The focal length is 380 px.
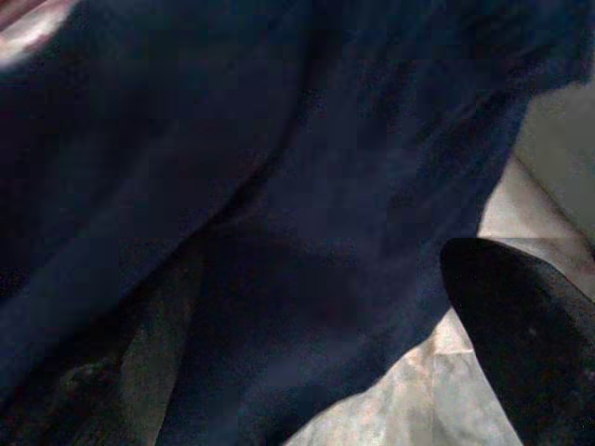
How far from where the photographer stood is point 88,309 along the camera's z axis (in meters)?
0.065

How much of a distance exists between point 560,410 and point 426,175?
0.085 meters

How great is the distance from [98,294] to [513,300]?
0.077 metres

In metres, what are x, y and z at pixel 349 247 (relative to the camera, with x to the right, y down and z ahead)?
(0.016, 0.009, 0.125)

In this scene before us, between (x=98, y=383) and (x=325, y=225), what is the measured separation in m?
0.072

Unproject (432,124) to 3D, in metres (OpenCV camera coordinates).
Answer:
(0.041, -0.030, 0.117)

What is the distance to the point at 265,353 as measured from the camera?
115 mm

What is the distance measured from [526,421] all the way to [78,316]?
0.083 meters

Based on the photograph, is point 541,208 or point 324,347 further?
point 541,208

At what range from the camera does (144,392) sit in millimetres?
68

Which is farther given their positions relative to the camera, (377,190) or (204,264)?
(377,190)

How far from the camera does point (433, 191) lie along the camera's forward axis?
137 millimetres

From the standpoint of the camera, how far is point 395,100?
102 mm

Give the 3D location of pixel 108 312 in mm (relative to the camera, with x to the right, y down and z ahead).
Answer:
(-34, 16, 65)

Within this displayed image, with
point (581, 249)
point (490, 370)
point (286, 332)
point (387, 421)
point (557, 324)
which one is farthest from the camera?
point (581, 249)

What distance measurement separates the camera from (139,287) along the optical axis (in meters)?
0.069

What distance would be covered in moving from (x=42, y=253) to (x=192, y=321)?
3.8cm

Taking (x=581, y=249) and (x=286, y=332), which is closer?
(x=286, y=332)

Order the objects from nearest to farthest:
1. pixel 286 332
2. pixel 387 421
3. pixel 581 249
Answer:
pixel 286 332, pixel 387 421, pixel 581 249

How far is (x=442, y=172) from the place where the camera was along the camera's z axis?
13.4 cm

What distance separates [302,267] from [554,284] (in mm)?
66

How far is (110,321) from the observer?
0.207ft

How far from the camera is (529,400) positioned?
0.225ft
